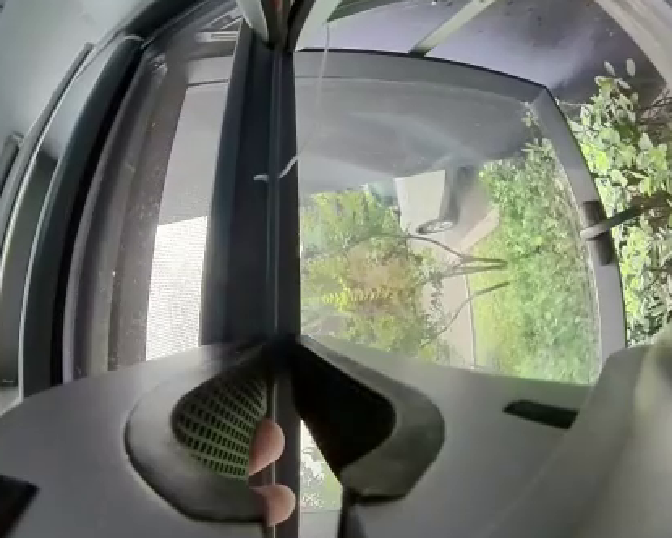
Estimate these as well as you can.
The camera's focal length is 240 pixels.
sensor-to-spot at pixel (305, 41) distance: 13 centimeters
the spot at pixel (195, 204) z distance from camera: 28 centimeters
measured depth of the spot at pixel (196, 177): 28 centimeters
